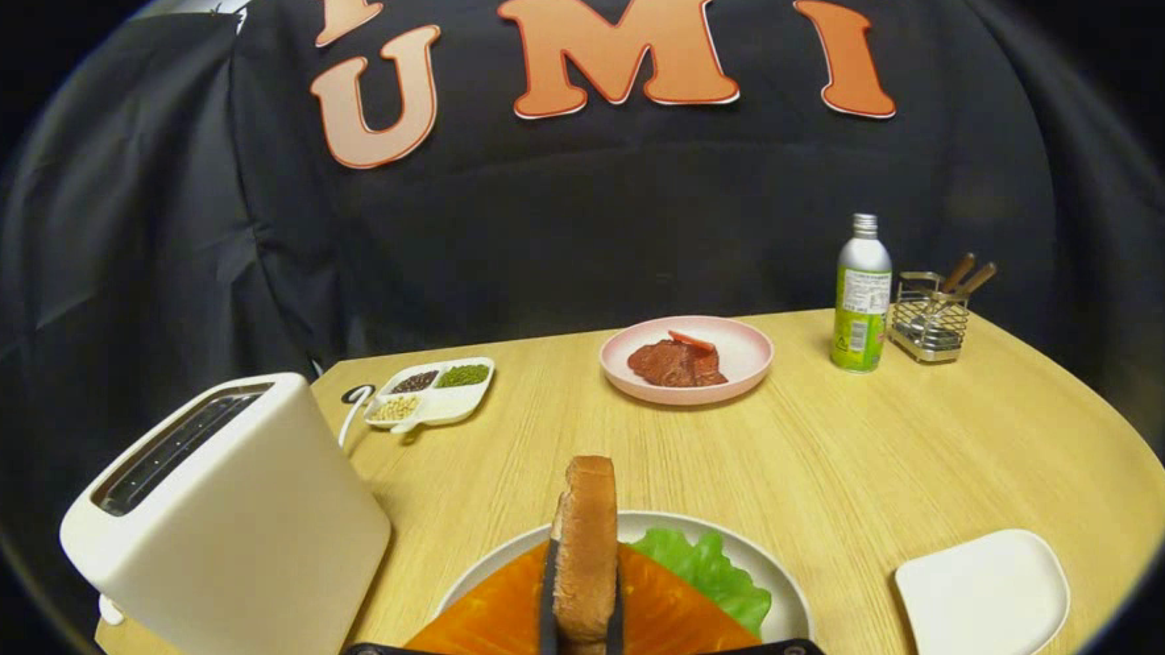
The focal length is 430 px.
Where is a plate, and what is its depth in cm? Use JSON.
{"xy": [738, 339], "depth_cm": 54.5}
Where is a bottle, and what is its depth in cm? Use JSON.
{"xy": [862, 270], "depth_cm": 38.6}
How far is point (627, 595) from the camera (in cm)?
10.6
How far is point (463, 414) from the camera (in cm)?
46.7
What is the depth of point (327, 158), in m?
0.69
